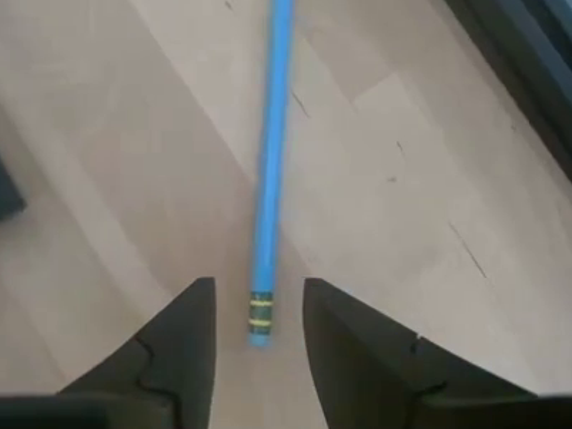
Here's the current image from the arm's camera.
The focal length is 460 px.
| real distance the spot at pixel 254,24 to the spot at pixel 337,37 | 0.03 meters |
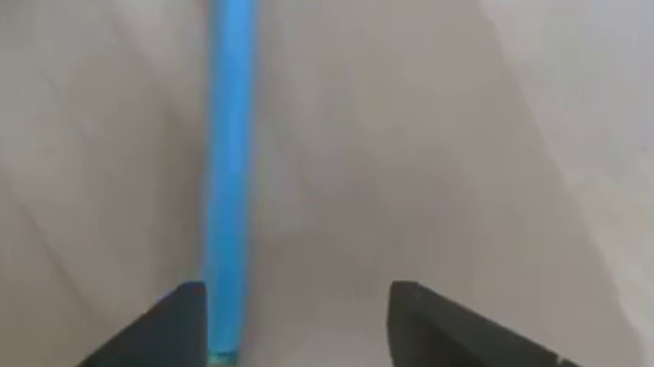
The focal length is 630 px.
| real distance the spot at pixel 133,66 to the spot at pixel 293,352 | 0.06 meters |
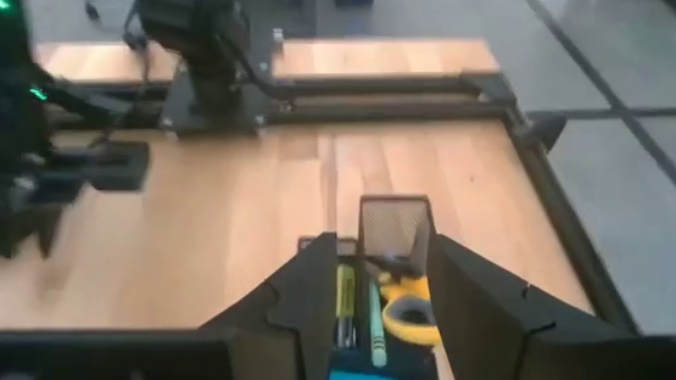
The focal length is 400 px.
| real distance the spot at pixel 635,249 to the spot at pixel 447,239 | 1.65 meters |
